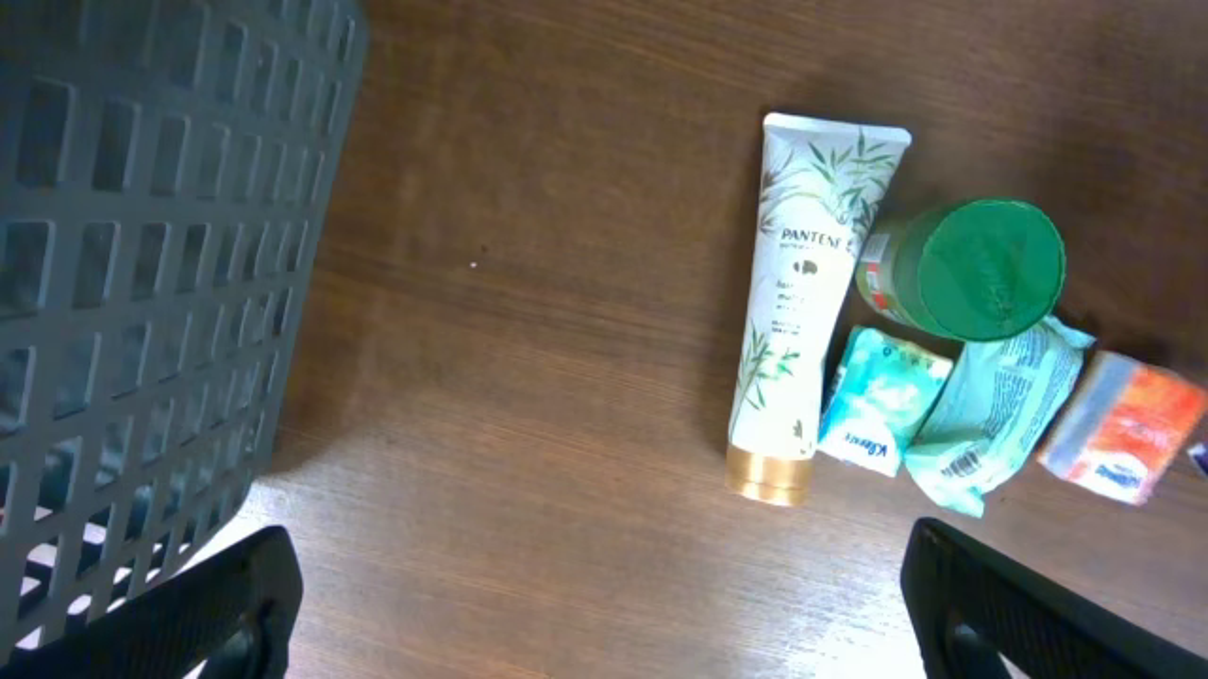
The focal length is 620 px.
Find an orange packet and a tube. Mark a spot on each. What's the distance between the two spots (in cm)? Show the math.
Orange packet: at (1135, 412), depth ≈ 31.0 cm
Tube: at (833, 161), depth ≈ 32.6 cm
Gap in the image plane ≈ 20.0 cm
Depth gap = 32.6 - 31.0 = 1.6 cm
Distance = √(gap in the image plane² + depth gap²) = √(20.0² + 1.6²) = 20.1 cm
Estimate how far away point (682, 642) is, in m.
0.402
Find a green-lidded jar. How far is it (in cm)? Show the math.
Position in the image: (963, 264)
Edge pixels: (960, 204), (960, 338)
Apparent size = 338 - 204 = 134 px
Actual size ≈ 6.0 cm
Distance from the camera = focal length · actual size / apparent size = 620 · 6.0 / 134 = 27.8 cm
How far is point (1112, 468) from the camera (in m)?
0.318
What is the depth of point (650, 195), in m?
0.359
